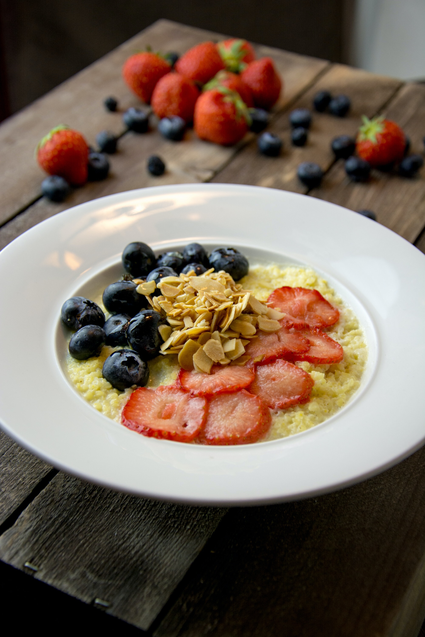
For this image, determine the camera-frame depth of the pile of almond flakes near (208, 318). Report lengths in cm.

34.4

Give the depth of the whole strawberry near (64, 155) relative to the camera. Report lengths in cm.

47.0

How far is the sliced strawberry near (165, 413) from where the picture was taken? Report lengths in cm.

31.5

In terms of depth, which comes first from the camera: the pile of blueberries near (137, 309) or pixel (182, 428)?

pixel (182, 428)

